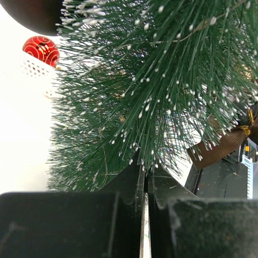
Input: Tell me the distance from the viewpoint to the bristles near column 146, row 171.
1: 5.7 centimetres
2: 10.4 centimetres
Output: 2
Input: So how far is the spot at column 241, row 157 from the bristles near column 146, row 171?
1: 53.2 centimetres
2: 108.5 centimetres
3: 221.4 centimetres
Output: 1
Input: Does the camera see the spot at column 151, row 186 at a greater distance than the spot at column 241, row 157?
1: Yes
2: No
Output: 2
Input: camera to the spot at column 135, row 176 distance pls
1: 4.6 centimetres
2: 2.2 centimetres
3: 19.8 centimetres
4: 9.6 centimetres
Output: 4
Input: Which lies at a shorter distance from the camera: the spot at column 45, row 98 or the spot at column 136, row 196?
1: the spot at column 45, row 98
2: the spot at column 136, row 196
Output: 2
